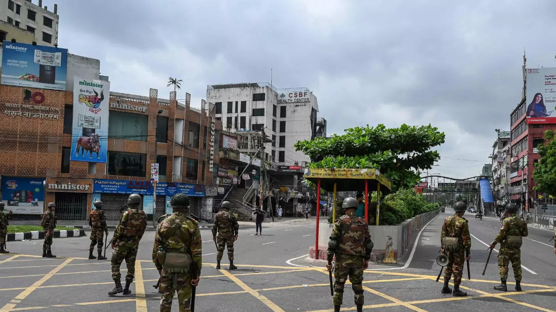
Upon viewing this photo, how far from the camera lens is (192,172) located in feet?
130

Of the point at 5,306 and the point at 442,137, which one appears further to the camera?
the point at 442,137

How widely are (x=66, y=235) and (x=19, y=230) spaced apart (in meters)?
1.94

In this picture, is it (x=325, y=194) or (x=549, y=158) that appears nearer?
(x=549, y=158)

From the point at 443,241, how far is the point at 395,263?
4.54m

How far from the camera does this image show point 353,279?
21.1 feet

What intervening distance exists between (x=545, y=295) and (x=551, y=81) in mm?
60318

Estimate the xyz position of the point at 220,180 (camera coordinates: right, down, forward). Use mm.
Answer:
(-5356, 2282, 43614)

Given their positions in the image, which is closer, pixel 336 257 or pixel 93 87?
pixel 336 257

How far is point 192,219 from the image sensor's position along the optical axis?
5.88m

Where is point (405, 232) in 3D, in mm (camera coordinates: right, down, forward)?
(4559, 2742, 16445)

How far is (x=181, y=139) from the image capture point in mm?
37788

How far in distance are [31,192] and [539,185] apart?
129 feet

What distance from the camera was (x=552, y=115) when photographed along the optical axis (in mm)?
61029

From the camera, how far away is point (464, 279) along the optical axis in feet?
33.0

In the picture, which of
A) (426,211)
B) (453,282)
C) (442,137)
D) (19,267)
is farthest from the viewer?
(426,211)

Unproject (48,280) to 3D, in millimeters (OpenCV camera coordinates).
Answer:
(-4552, 2480, 9436)

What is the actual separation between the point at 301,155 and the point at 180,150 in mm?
37868

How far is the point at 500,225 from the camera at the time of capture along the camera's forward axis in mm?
40784

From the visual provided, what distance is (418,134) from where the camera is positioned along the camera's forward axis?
15.1 meters

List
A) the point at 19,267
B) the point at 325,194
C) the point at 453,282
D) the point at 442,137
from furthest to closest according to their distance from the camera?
1. the point at 325,194
2. the point at 442,137
3. the point at 19,267
4. the point at 453,282

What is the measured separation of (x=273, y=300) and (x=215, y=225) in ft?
15.3

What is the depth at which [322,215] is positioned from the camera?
226 feet
